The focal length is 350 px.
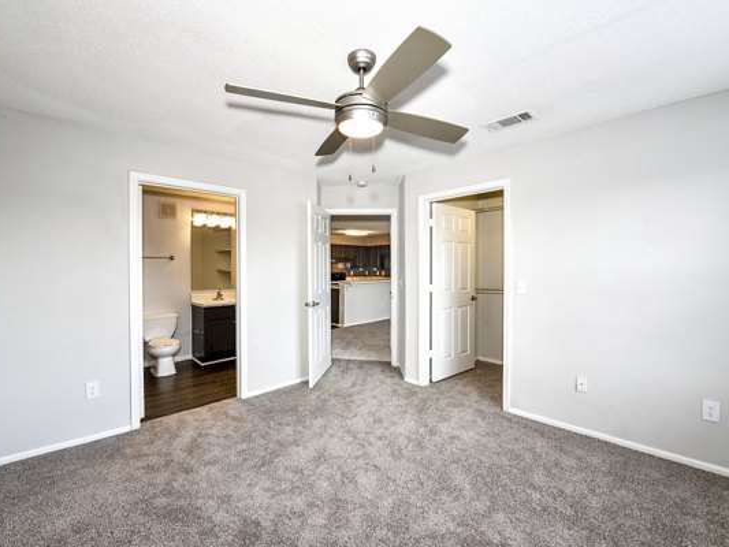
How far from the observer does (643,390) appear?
2.50 meters

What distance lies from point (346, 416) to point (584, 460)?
1720 mm

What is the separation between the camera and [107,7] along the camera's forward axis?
1414mm

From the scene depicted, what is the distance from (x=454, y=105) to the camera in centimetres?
231

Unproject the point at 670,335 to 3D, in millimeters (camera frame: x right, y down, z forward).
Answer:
(2013, 409, 2402)

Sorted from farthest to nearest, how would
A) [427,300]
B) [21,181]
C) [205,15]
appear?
[427,300]
[21,181]
[205,15]

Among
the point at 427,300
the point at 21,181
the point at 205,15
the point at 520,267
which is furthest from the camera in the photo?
the point at 427,300

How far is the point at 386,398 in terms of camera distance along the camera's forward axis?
3.41 metres

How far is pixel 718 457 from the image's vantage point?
2.25 metres

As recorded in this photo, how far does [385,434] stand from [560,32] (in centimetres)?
266

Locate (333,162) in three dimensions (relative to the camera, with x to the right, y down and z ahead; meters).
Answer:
(-0.32, -1.10, 3.47)

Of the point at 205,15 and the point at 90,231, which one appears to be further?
the point at 90,231

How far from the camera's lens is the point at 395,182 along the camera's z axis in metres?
4.27

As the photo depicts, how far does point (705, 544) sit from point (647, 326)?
1252 mm

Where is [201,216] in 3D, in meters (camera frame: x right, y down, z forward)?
(-2.23, -0.78, 4.74)

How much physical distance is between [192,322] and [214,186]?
2.38 meters

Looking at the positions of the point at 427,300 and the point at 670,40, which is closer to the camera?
the point at 670,40

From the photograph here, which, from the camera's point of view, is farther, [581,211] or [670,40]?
[581,211]

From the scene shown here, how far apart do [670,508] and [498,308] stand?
9.45ft

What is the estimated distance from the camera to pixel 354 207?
4424 millimetres

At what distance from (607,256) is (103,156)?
3809 mm

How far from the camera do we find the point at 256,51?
5.61 feet

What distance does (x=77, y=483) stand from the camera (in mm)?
2026
